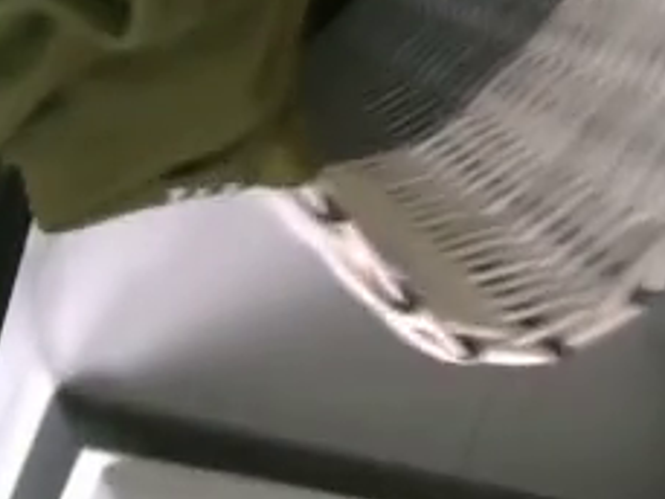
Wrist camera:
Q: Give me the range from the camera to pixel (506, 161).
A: 0.388 m
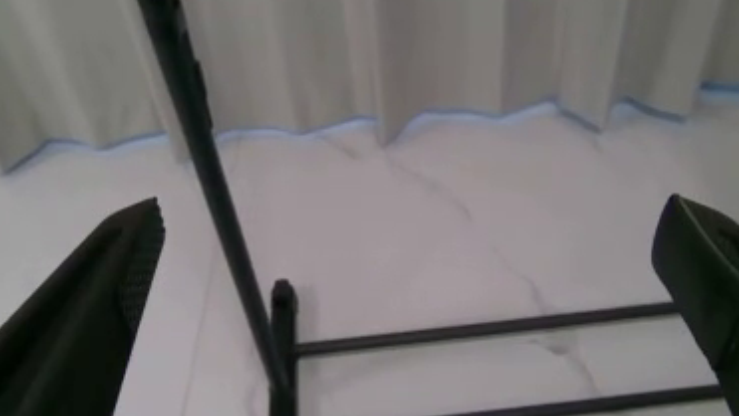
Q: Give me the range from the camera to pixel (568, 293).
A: 0.992 m
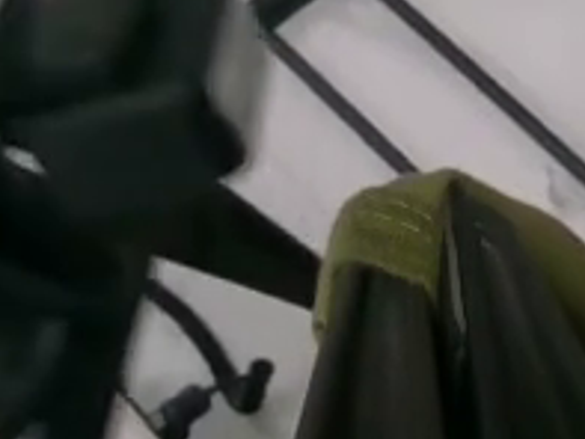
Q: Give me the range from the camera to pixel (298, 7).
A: 1.151 m
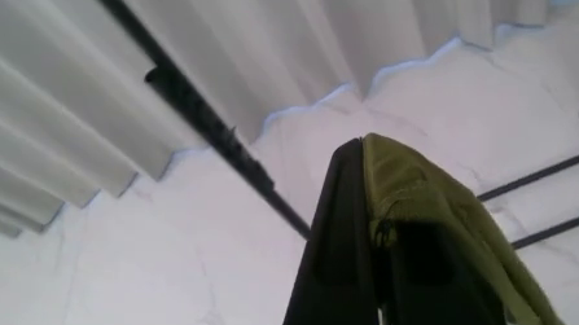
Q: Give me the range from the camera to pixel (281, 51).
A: 1.278 m
